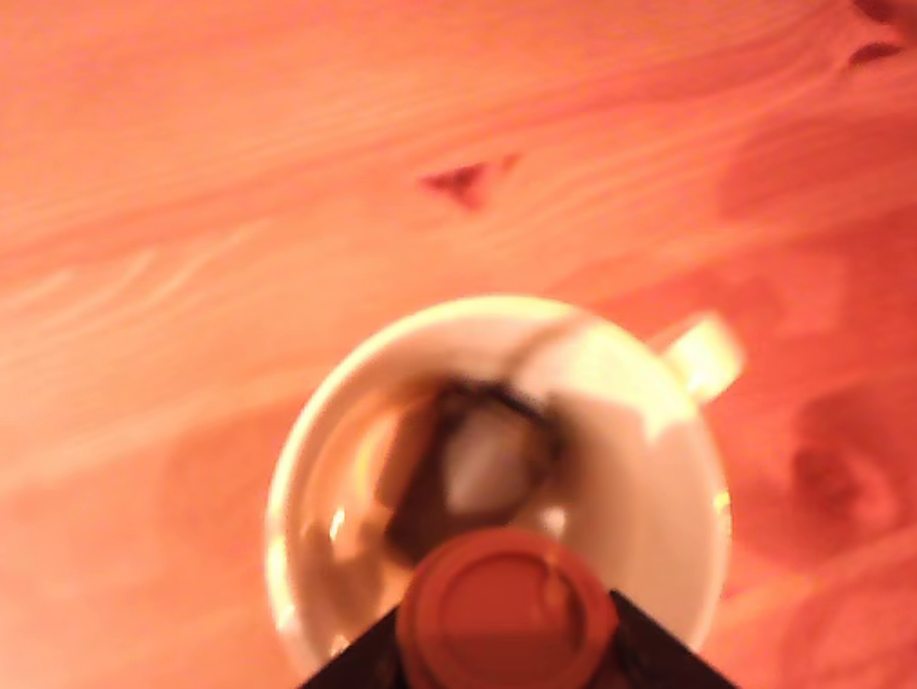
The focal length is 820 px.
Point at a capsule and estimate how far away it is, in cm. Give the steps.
Location: (508, 635)
Edges: (398, 628), (609, 652)
Size in pixels = sqrt((609 - 398)**2 + (652 - 628)**2) = 212 px
Real size ~ 2.8 cm
Depth = focal length * real size / size in pixels = 820 * 2.8 / 212 = 10.8 cm
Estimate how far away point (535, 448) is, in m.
0.19
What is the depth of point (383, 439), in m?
0.21
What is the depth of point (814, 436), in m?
0.24
